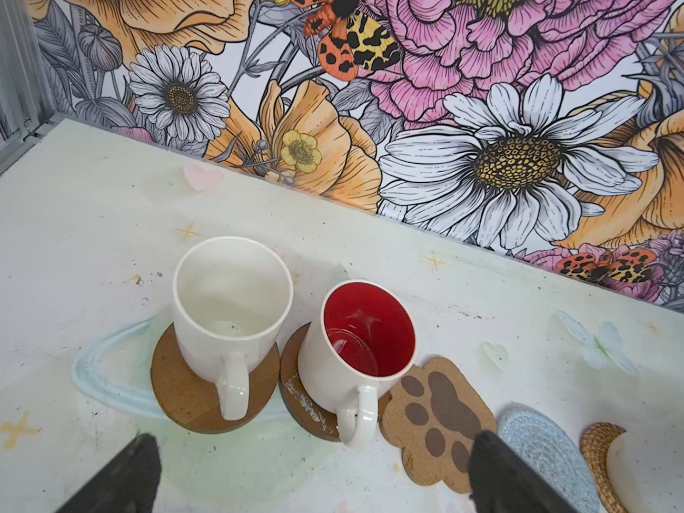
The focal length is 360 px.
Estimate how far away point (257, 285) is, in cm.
29.2
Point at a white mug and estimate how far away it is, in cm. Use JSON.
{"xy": [359, 346], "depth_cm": 35.8}
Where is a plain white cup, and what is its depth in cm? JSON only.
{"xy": [233, 258], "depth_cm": 28.0}
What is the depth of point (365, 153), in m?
0.490
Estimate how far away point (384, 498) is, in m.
0.297
